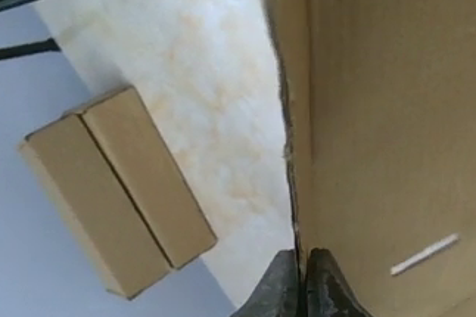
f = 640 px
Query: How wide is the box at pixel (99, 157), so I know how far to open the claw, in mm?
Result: ~114 millimetres
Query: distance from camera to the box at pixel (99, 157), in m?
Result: ~0.602 metres
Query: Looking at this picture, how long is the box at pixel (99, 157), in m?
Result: ~0.178 metres
